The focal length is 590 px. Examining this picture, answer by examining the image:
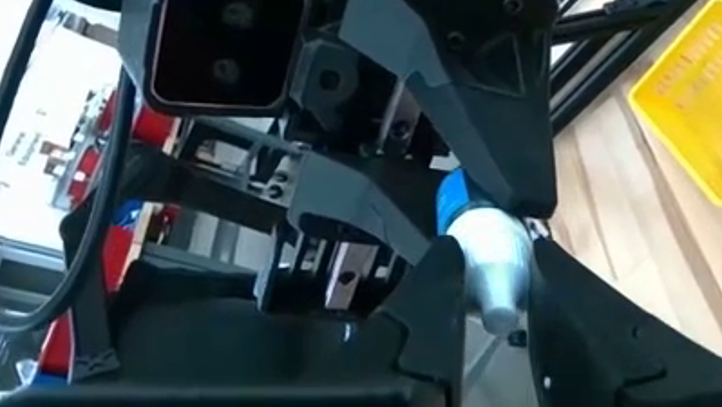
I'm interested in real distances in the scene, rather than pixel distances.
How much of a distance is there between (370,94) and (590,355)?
13.7cm

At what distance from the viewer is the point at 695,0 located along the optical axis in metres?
0.512

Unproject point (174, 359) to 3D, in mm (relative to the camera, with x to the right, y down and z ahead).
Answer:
(-422, 357, 1462)

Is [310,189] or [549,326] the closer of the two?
[549,326]

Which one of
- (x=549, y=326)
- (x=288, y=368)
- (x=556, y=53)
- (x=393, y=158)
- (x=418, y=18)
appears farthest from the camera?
(x=288, y=368)

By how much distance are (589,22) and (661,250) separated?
230 millimetres

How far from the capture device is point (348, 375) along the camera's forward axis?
6.3 centimetres

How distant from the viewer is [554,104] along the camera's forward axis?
0.650 m

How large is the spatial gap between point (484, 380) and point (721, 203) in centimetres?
156.8

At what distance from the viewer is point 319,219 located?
0.657ft

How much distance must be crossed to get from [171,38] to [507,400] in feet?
5.686

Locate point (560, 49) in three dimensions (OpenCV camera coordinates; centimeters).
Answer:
(23.8, -18.4, 67.3)

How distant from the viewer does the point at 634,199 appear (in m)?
0.522

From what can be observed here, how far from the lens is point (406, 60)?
14.8 centimetres

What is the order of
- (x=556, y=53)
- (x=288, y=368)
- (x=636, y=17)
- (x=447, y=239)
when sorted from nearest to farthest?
(x=447, y=239)
(x=636, y=17)
(x=556, y=53)
(x=288, y=368)

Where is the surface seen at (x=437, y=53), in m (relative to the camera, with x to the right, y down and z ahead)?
(0.019, -0.037, 0.142)

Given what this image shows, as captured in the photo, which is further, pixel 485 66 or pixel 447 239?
pixel 485 66

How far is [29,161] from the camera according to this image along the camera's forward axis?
379.1 centimetres

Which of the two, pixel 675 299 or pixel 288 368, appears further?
pixel 288 368

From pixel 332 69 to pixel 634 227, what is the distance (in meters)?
0.421

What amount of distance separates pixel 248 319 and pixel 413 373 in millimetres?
1602

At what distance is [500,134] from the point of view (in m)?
0.133

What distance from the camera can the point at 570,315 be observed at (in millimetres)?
73
